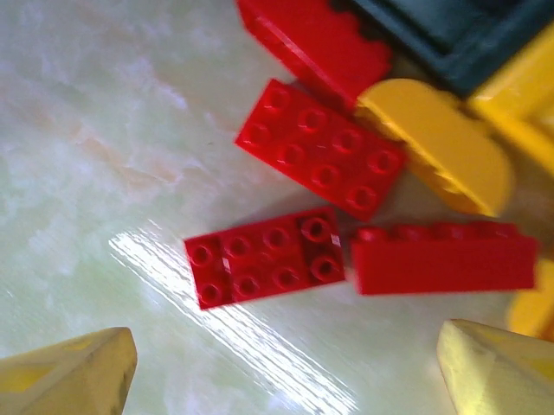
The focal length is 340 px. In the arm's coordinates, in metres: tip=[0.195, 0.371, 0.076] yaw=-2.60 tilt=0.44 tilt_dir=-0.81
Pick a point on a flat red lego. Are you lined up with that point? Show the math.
Flat red lego: pixel (264, 258)
Going straight down, the gripper lands at: (296, 296)
Error right in the image ≈ -0.013 m
Error up in the image ≈ 0.016 m
Image right, in the arm's axes = (cos(yaw), sin(yaw)) = (cos(-2.60), sin(-2.60)) = (-0.857, -0.516)
Image up, in the arm's axes = (-sin(yaw), cos(yaw)) = (0.516, -0.857)
Move = error right * image right + error up * image up = -0.013 * (-0.857, -0.516) + 0.016 * (0.516, -0.857) = (0.019, -0.007) m
Target = tip + move = (0.195, 0.371) + (0.019, -0.007) = (0.214, 0.364) m
Length of the move = sqrt(0.019^2 + (-0.007)^2) = 0.02025 m
Lined up (within 0.02 m)? 0.02025 >= 0.02, so no
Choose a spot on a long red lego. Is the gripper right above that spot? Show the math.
Long red lego: pixel (444, 258)
Going straight down, the gripper lands at: (296, 296)
Error right in the image ≈ 0.055 m
Error up in the image ≈ 0.017 m
Image right, in the arm's axes = (cos(yaw), sin(yaw)) = (cos(-2.60), sin(-2.60)) = (-0.857, -0.516)
Image up, in the arm's axes = (-sin(yaw), cos(yaw)) = (0.516, -0.857)
Move = error right * image right + error up * image up = 0.055 * (-0.857, -0.516) + 0.017 * (0.516, -0.857) = (-0.038, -0.043) m
Target = tip + move = (0.195, 0.371) + (-0.038, -0.043) = (0.157, 0.328) m
Length of the move = sqrt((-0.038)^2 + (-0.043)^2) = 0.057 m
Lined up (within 0.02 m)? 0.057 >= 0.02, so no
